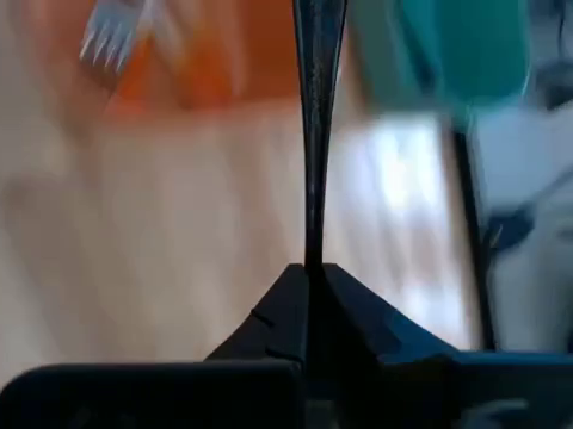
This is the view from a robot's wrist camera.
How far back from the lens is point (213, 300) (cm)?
25.6 centimeters
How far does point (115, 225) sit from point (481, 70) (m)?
0.353 meters
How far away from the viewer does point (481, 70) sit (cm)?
37.2 centimeters
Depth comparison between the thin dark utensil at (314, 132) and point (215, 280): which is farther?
point (215, 280)
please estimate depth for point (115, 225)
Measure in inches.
8.6 inches
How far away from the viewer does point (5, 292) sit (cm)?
18.9 centimeters
